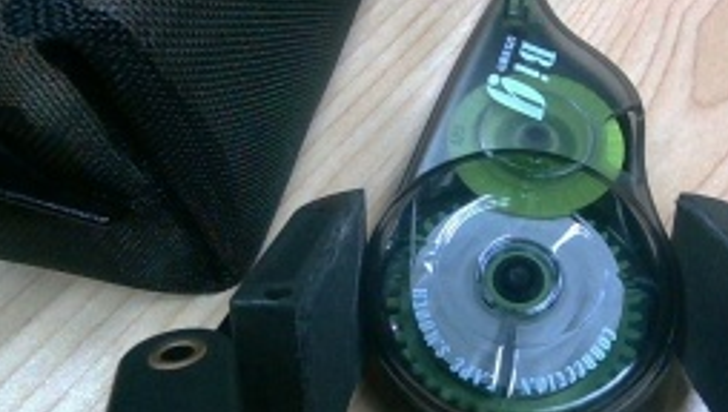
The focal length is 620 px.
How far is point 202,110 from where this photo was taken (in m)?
0.087

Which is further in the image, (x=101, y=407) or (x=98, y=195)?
(x=101, y=407)

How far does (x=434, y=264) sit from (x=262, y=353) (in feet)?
0.097

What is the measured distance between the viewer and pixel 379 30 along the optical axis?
0.142 m

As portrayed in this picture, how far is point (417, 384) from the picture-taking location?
8.2 cm

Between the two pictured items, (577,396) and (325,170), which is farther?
(325,170)

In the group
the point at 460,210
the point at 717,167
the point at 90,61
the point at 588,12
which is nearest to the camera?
the point at 90,61

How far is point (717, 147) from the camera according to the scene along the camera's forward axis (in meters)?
0.116

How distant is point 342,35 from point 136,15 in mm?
69

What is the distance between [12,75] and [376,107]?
0.074 m

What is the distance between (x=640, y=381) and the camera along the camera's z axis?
0.256ft

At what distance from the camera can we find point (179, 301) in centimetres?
11.4

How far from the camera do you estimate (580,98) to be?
0.099m

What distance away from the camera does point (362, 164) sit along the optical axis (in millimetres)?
124

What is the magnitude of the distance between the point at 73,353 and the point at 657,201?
107 millimetres

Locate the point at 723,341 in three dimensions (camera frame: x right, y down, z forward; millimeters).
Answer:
(45, 17, 72)

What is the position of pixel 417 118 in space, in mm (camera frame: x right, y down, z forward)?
(11, -18, 128)

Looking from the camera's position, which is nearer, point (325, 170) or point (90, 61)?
point (90, 61)

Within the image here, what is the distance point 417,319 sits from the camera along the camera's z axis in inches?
3.37

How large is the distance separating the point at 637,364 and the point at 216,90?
0.068 m

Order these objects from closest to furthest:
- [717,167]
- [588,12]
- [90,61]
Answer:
1. [90,61]
2. [717,167]
3. [588,12]

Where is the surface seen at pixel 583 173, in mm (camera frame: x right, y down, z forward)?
(33, -5, 89)

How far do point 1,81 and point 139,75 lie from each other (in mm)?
13
